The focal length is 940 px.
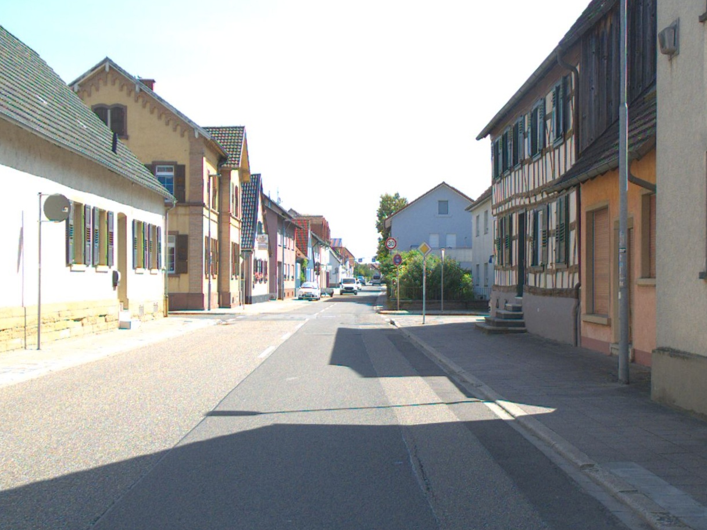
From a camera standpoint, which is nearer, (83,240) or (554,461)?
(554,461)

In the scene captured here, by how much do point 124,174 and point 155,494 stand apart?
21.8 metres

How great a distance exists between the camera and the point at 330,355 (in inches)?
778

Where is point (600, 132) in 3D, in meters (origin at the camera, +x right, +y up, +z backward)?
(5.21, 2.66, -19.76)

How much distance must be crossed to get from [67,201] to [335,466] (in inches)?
563

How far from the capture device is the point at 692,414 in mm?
10284

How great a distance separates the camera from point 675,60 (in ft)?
36.2

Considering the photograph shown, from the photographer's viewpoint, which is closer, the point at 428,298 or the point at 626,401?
the point at 626,401

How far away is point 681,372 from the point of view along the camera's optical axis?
10703 millimetres

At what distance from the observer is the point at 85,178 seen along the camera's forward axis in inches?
983

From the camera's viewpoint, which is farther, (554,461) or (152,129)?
(152,129)

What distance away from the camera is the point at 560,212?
2182cm

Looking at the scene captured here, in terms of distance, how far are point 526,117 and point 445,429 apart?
18.1 meters

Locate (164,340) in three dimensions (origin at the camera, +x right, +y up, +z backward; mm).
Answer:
(-5078, -1934, -25258)

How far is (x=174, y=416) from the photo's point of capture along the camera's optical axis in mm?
10394

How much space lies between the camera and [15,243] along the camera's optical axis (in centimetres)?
1967

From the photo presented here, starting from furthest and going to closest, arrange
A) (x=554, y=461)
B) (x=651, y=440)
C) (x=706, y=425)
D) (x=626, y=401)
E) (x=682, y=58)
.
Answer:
(x=626, y=401), (x=682, y=58), (x=706, y=425), (x=651, y=440), (x=554, y=461)

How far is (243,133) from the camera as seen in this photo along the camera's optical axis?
55.5 m

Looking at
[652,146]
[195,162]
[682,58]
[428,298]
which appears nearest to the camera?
[682,58]

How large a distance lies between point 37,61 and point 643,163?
25555mm

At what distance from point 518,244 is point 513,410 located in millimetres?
17619

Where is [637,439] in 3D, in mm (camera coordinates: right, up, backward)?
(2686, -1577, -8819)

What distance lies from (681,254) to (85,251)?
1780 centimetres
